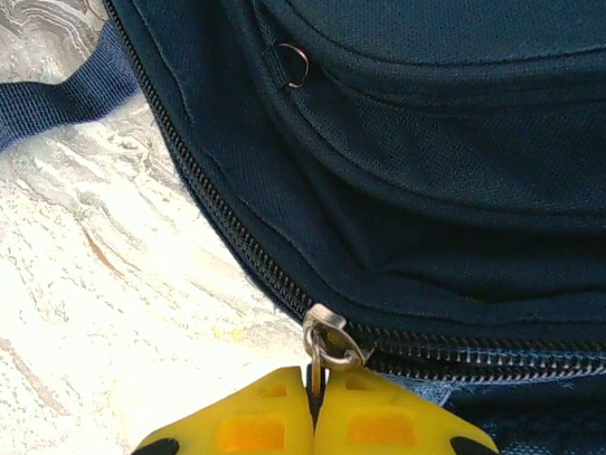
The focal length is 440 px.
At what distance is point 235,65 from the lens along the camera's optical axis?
0.422 feet

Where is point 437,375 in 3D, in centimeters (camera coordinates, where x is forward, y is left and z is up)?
(9.6, -3.0, -3.3)

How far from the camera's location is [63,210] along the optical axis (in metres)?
0.177

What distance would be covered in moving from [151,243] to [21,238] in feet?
0.189

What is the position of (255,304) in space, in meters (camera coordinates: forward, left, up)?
(0.162, 0.017, -0.028)

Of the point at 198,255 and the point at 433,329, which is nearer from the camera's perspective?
the point at 433,329

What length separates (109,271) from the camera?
0.566ft

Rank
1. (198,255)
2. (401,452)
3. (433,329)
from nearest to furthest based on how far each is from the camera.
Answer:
(401,452) → (433,329) → (198,255)

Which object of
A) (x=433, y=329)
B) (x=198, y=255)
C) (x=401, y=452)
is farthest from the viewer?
(x=198, y=255)

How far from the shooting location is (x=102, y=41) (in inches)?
6.71

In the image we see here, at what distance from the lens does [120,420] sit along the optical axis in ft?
0.555

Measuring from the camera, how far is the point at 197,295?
16.6 centimetres

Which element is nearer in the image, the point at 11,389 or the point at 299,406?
the point at 299,406

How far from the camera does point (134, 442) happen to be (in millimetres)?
168

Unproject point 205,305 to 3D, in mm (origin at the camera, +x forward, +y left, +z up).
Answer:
(165, 37, -29)

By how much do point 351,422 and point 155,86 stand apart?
9.8 cm

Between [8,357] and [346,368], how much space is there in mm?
159

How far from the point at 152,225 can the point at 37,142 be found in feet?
0.205

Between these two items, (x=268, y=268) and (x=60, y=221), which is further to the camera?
(x=60, y=221)

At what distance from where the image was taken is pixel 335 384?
0.082 meters

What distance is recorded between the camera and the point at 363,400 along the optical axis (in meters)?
0.075

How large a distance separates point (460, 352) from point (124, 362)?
13.1 cm
